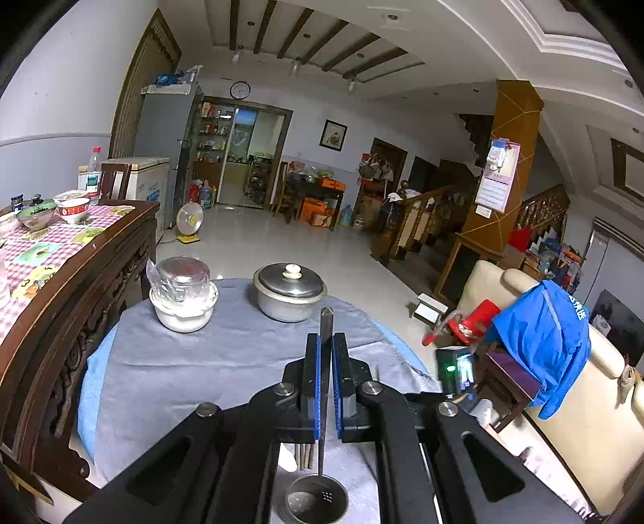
**I'd like the distance from the camera to the lidded metal pot at column 289, row 292.**
66 centimetres

**Figure out whether the surface at column 259, row 221 or the surface at column 517, row 169 is nearer the camera.**
the surface at column 517, row 169

**I want to know how far the surface at column 457, row 321 is from the camera.**
173 centimetres

**Kindly provide the distance between the surface at column 529, row 323 and the lidded metal pot at column 289, row 292.**
139 centimetres

**The surface at column 133, row 143 and the surface at column 259, row 221: distance?**
233 centimetres

**Which object lies further away from the lens, the surface at column 363, row 273 or the surface at column 529, row 323?**
the surface at column 363, row 273

**So how far away from us is the surface at column 429, row 169 in this picture?**
532 centimetres

